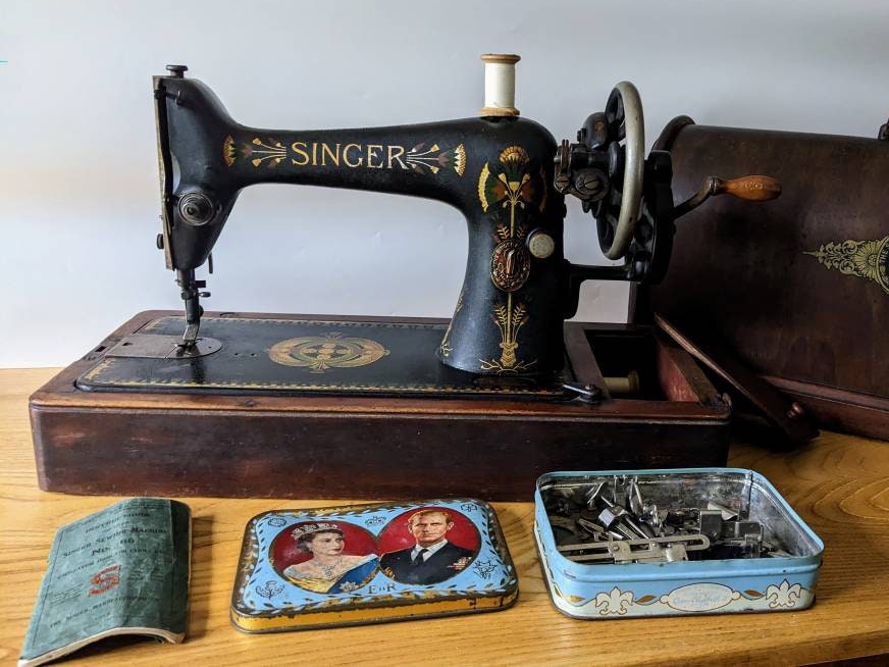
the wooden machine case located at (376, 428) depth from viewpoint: 92.7cm
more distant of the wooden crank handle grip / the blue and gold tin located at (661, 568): the wooden crank handle grip
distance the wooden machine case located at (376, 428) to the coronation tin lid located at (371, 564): 11.2cm
